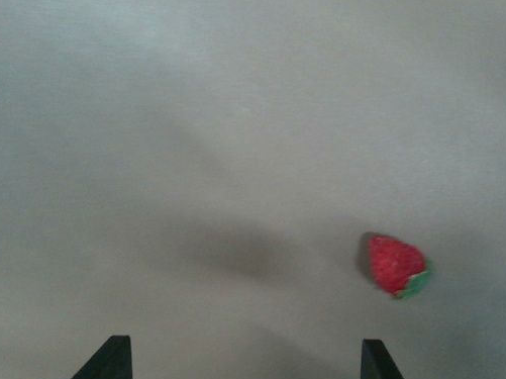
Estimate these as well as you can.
**Question:** Grasp planning: width of the small red strawberry?
(A) 7.4 cm
(B) 15.3 cm
(C) 3.6 cm
(D) 31.6 cm
**Answer:** C

